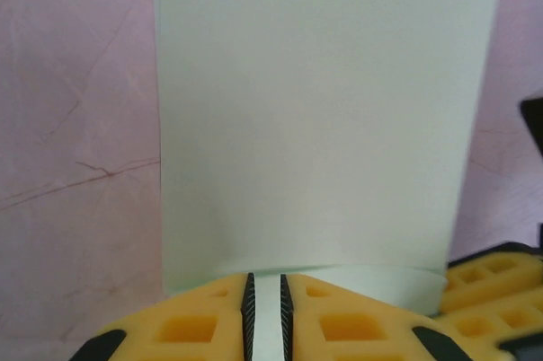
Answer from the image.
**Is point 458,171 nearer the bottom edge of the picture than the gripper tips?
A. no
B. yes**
A

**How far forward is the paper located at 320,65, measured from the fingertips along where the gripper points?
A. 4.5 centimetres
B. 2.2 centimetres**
A

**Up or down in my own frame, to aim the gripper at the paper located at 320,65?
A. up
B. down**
A

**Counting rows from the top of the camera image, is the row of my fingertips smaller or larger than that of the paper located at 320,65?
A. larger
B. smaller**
A

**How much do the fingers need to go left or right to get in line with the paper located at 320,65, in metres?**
right: 0.017 metres

